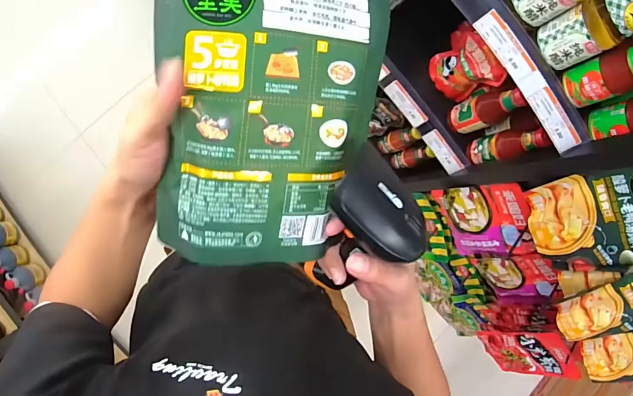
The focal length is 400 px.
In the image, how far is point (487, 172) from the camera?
67.3cm

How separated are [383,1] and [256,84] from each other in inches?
5.14

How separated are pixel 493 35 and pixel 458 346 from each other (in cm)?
177.1

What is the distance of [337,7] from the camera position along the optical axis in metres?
0.270

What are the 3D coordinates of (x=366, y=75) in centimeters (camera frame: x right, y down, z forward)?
(4.1, -9.5, 30.4)

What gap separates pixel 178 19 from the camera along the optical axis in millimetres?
234

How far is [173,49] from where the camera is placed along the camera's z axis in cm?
24.0

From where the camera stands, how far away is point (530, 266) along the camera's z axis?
68.9cm

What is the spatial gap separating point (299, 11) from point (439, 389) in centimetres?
42.6

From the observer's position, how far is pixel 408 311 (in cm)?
38.9

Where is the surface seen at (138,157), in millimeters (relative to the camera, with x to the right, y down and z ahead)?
(-126, -28, 264)

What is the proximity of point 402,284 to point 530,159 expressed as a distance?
38.8 cm

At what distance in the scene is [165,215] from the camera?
291mm

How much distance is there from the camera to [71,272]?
0.314m

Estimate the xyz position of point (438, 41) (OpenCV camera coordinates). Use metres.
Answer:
(0.383, -0.463, 1.117)

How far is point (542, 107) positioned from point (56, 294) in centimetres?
60.1

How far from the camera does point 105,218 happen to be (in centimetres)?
30.2
